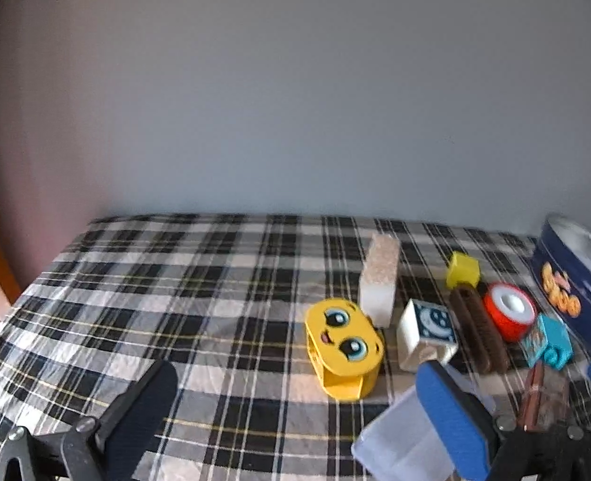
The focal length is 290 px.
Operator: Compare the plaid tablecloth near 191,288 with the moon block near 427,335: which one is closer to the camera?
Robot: The moon block.
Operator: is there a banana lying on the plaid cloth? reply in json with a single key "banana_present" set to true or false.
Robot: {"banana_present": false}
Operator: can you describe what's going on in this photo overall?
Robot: a gripper with two dark jaws is reaching over a surface covered in black and white plaid cloth. a bunch of small items sit mostly toward the right, including a yellow toy with a smiling face, some little blocks, a red and white roll and part of a dark blue container. behind it all is a plain grey wall.
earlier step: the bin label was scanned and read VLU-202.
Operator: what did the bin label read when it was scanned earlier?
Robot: the bin label read VLU-202.
